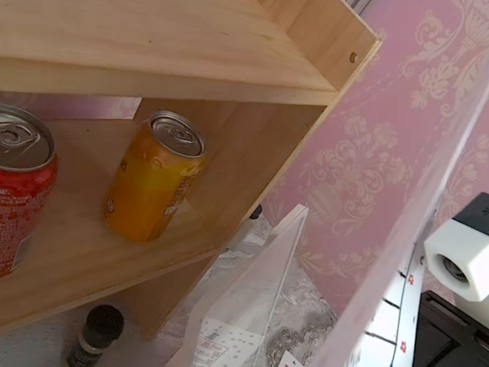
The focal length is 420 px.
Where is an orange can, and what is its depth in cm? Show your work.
Location: (161, 166)
Edge pixels: (118, 234), (187, 120)
Span in pixels = sqrt((187 - 118)^2 + (234 - 120)^2) = 133 px
Physical span ≈ 12.0 cm
Distance = focal length * physical span / span in pixels = 420 * 12.0 / 133 = 37.9 cm
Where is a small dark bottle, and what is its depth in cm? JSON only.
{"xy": [103, 323], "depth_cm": 46.9}
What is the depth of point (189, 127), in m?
0.387
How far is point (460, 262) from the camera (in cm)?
20.7
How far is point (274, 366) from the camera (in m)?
0.708
